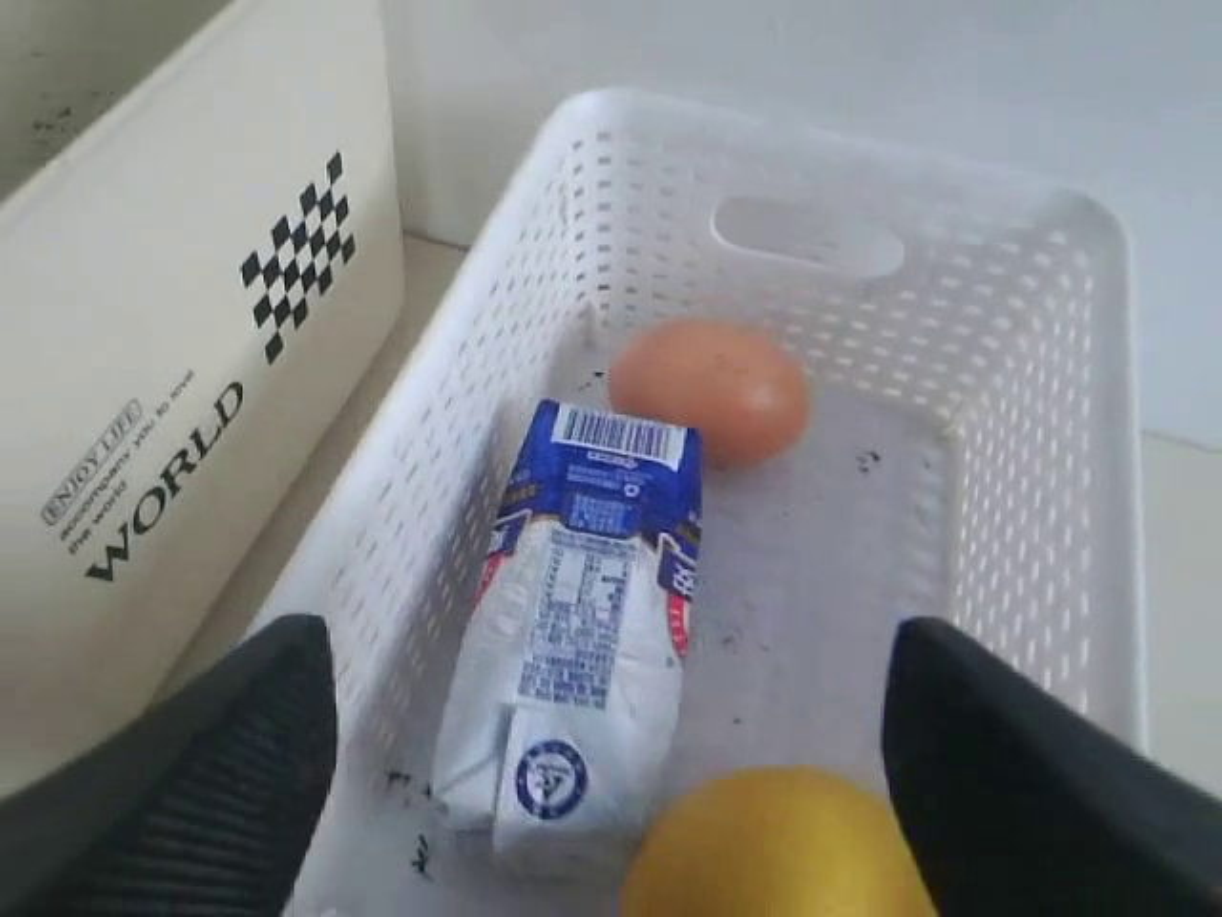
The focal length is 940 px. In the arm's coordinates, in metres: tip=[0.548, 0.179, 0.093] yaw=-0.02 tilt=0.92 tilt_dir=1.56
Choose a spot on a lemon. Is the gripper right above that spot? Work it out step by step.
Lemon: pixel (783, 851)
Spot straight below the gripper: (606, 804)
Gap right in the picture ≈ 0.033 m
Gap up in the picture ≈ -0.008 m
Picture right, in the arm's axes = (cos(yaw), sin(yaw)) = (cos(-0.02), sin(-0.02)) = (1.000, -0.020)
Picture up, in the arm's axes = (-sin(yaw), cos(yaw)) = (0.020, 1.000)
Move = gap right × picture right + gap up × picture up = 0.033 × (1.000, -0.020) + (-0.008) × (0.020, 1.000) = (0.033, -0.009) m
Target = tip + move = (0.548, 0.179) + (0.033, -0.009) = (0.581, 0.170) m
Distance to move = √(0.033² + (-0.009)²) = 0.034 m
Lined up (within 0.02 m)? 0.034 ≥ 0.02, so no
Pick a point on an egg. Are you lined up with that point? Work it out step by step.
Egg: pixel (711, 390)
Spot straight below the gripper: (606, 804)
Gap right in the picture ≈ 0.030 m
Gap up in the picture ≈ 0.116 m
Picture right, in the arm's axes = (cos(yaw), sin(yaw)) = (cos(-0.02), sin(-0.02)) = (1.000, -0.020)
Picture up, in the arm's axes = (-sin(yaw), cos(yaw)) = (0.020, 1.000)
Move = gap right × picture right + gap up × picture up = 0.030 × (1.000, -0.020) + 0.116 × (0.020, 1.000) = (0.032, 0.115) m
Target = tip + move = (0.548, 0.179) + (0.032, 0.115) = (0.580, 0.294) m
Distance to move = √(0.032² + 0.115²) = 0.119 m
Lined up (within 0.02 m)? 0.119 ≥ 0.02, so no
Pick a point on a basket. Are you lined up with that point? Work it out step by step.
Basket: pixel (1030, 344)
Spot straight below the gripper: (606, 804)
Gap right in the picture ≈ 0.113 m
Gap up in the picture ≈ 0.119 m
Picture right, in the arm's axes = (cos(yaw), sin(yaw)) = (cos(-0.02), sin(-0.02)) = (1.000, -0.020)
Picture up, in the arm's axes = (-sin(yaw), cos(yaw)) = (0.020, 1.000)
Move = gap right × picture right + gap up × picture up = 0.113 × (1.000, -0.020) + 0.119 × (0.020, 1.000) = (0.115, 0.117) m
Target = tip + move = (0.548, 0.179) + (0.115, 0.117) = (0.663, 0.296) m
Distance to move = √(0.115² + 0.117²) = 0.164 m
Lined up (within 0.02 m)? 0.164 ≥ 0.02, so no
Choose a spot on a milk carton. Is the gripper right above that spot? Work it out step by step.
Milk carton: pixel (583, 619)
Spot straight below the gripper: (606, 804)
Gap right in the picture ≈ -0.005 m
Gap up in the picture ≈ 0.037 m
Picture right, in the arm's axes = (cos(yaw), sin(yaw)) = (cos(-0.02), sin(-0.02)) = (1.000, -0.020)
Picture up, in the arm's axes = (-sin(yaw), cos(yaw)) = (0.020, 1.000)
Move = gap right × picture right + gap up × picture up = -0.005 × (1.000, -0.020) + 0.037 × (0.020, 1.000) = (-0.004, 0.037) m
Target = tip + move = (0.548, 0.179) + (-0.004, 0.037) = (0.544, 0.216) m
Distance to move = √((-0.004)² + 0.037²) = 0.037 m
Lined up (within 0.02 m)? 0.037 ≥ 0.02, so no
